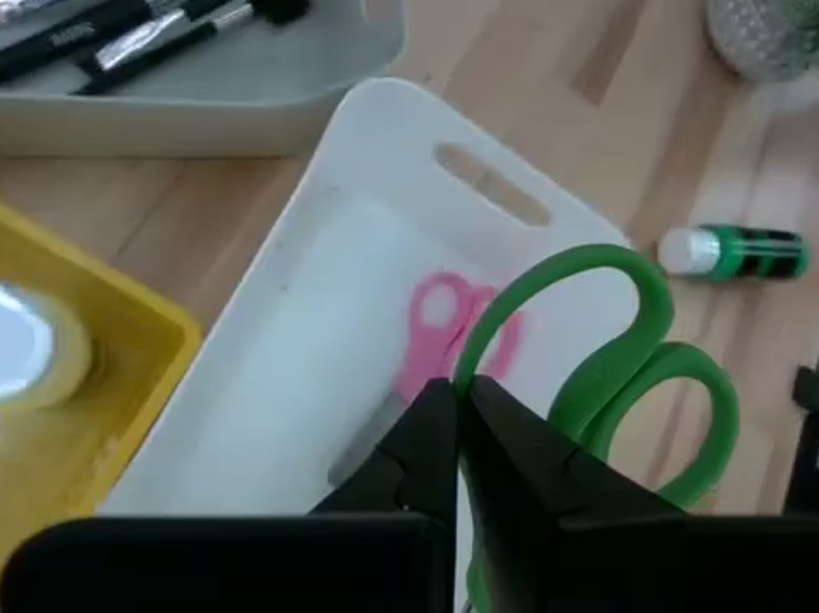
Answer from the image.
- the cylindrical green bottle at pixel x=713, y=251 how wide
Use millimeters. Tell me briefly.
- That'd be about 30 mm.
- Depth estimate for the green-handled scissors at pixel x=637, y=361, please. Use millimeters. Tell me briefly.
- Close to 102 mm.
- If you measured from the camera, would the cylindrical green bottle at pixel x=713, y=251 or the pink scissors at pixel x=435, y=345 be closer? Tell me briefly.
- It looks like the pink scissors is nearer.
